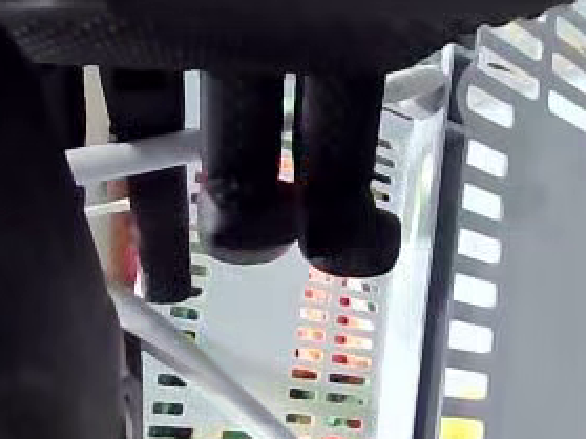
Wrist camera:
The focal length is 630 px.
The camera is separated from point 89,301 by 7.8 cm.
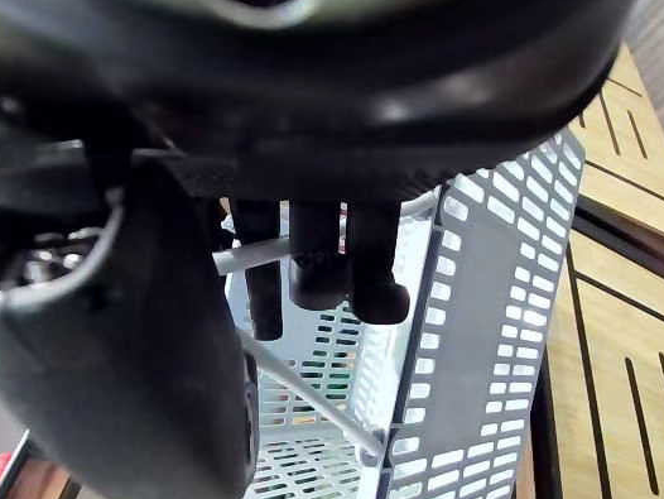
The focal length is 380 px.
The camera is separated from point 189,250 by 6.7 cm.
